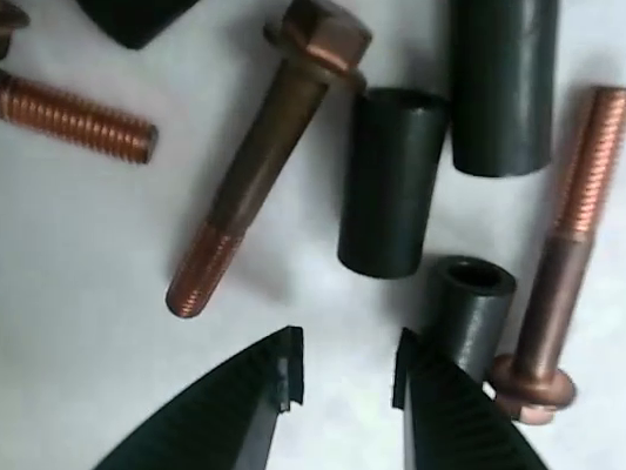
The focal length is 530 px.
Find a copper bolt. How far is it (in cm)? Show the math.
Pixel: (527, 381)
Edges: (525, 422), (592, 92)
Span in the image = √((592 - 525)² + (422 - 92)²) = 337 px
Real span ≈ 7.1 cm
Depth = focal length · real span / span in the image = 530 · 7.1 / 337 = 11.2 cm
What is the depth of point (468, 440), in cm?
9.4
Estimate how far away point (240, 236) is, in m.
0.112
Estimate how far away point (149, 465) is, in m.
0.087
